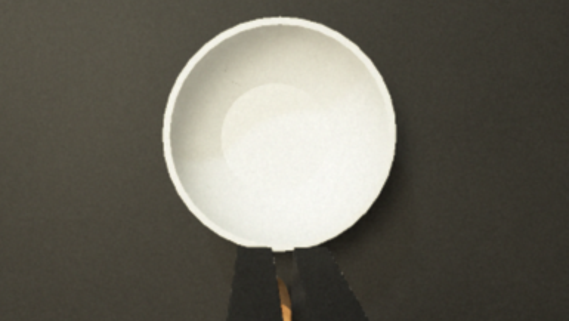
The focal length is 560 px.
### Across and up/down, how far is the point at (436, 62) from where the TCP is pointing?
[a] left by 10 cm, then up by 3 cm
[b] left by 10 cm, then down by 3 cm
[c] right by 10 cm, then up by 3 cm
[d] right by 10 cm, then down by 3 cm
c

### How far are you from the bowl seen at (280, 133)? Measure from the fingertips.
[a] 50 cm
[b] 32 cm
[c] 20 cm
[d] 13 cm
c

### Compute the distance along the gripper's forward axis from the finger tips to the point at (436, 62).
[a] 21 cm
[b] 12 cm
a

